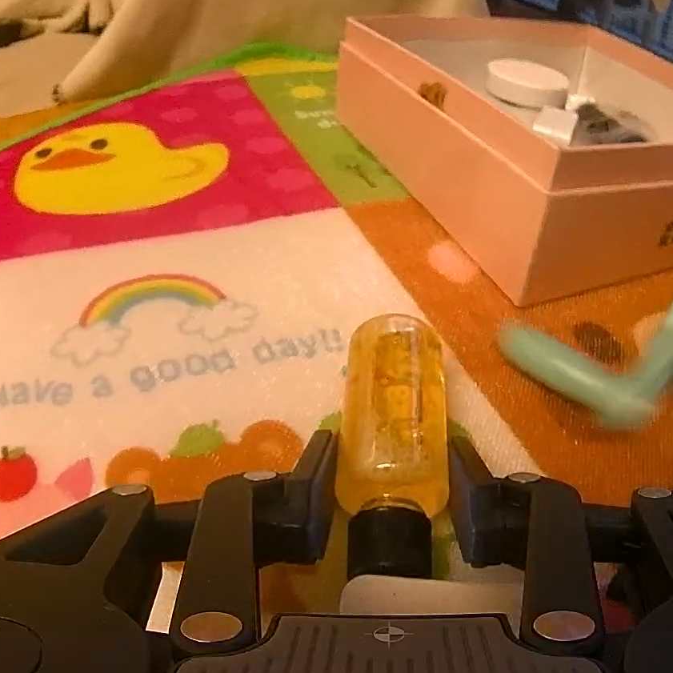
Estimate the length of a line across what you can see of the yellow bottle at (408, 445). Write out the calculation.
True span ≈ 2.5 cm
Edges: (339, 446), (447, 445)
Span in pixels = √((447 - 339)² + (446 - 445)²) = 108 px
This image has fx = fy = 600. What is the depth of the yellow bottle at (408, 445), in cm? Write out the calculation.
Depth = focal length × true span / span in pixels = 600 × 2.5 / 108 = 13.9 cm
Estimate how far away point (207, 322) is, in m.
0.206
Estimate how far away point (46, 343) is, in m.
0.186
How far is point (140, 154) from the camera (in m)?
0.308
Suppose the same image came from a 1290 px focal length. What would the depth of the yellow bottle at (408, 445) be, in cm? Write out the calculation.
Depth = focal length × true span / span in pixels = 1290 × 2.5 / 108 = 29.9 cm
